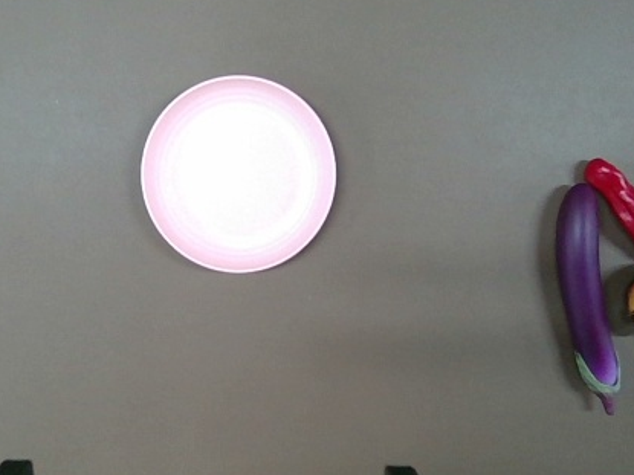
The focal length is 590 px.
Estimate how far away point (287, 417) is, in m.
0.668
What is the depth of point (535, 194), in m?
0.628
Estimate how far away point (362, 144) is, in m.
0.621
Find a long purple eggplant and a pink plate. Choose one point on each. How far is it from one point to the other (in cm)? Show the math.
Long purple eggplant: pixel (579, 263), depth: about 60.2 cm
Pink plate: pixel (239, 164), depth: about 61.9 cm
Offset across the image: about 36.4 cm
Depth offset = 61.9 - 60.2 = 1.7 cm
Total distance = sqrt(offset across the image^2 + depth offset^2) = sqrt(36.4^2 + 1.7^2) = 36.4 cm
